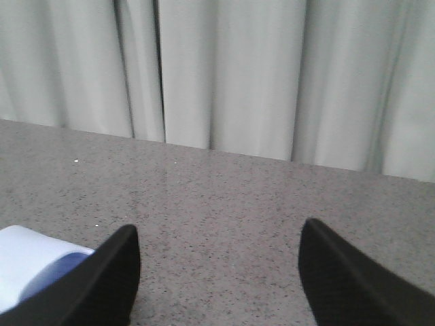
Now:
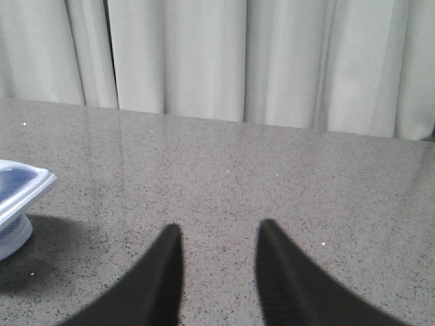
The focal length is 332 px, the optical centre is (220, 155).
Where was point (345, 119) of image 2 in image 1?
[405, 163]
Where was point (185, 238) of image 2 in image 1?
[233, 318]
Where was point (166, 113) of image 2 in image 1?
[211, 148]
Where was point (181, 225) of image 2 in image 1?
[228, 300]
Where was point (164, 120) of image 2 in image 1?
[209, 158]
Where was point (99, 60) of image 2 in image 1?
[148, 96]
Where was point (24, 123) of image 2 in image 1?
[76, 160]
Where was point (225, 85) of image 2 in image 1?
[274, 124]
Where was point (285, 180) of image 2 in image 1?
hidden
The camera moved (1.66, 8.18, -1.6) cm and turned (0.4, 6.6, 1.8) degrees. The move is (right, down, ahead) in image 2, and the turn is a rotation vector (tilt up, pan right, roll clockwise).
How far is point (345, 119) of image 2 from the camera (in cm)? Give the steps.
In image 1: (405, 163)
Lens distortion: small
Corrected for the turn = (405, 163) rotated by (-0.4, -6.6, -1.8) degrees = (358, 160)
Disparity in y = 160 - 119 = 41 px
Pixels from centre = 160 - 155 = 5 px
Depth = (focal length * move down - pixels from centre * move ahead) / disparity = (332 * 8.18 - 5 * (-1.6)) / 41 = (2715.76 - (-8)) / 41 = 2723.76 / 41 = 66.4 cm
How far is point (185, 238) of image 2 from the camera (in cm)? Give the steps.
In image 1: (233, 318)
Lens distortion: small
Corrected for the turn = (233, 318) rotated by (-0.4, -6.6, -1.8) degrees = (200, 321)
Disparity in y = 321 - 238 = 83 px
Pixels from centre = 321 - 155 = 166 px
Depth = (focal length * move down - pixels from centre * move ahead) / disparity = (332 * 8.18 - 166 * (-1.6)) / 83 = (2715.76 - (-265.6)) / 83 = 2981.36 / 83 = 35.9 cm
